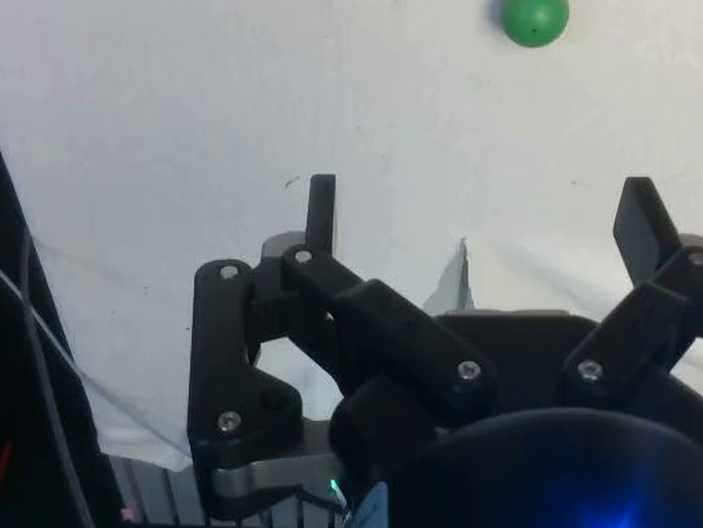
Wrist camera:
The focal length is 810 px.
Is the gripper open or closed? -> The gripper is open.
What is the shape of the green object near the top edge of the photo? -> It is round.
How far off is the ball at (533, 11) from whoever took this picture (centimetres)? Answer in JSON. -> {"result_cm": 51.7}
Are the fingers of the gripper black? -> Yes, they are black.
